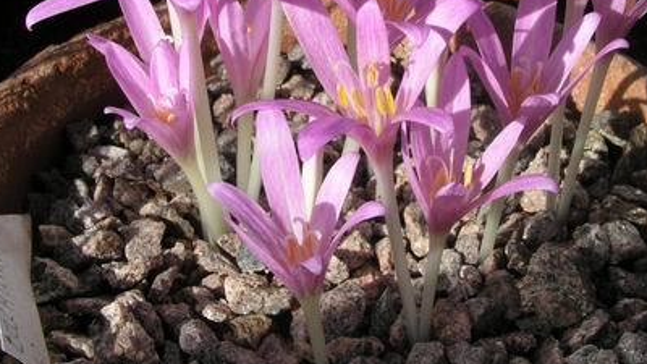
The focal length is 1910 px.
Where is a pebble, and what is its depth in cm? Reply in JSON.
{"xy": [555, 287], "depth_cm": 50.4}
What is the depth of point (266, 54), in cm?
52.1
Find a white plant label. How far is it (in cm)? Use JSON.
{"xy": [15, 292], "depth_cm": 49.2}
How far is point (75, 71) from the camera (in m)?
0.56
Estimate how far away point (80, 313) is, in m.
0.51
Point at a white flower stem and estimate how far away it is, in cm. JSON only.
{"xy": [204, 139], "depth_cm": 50.5}
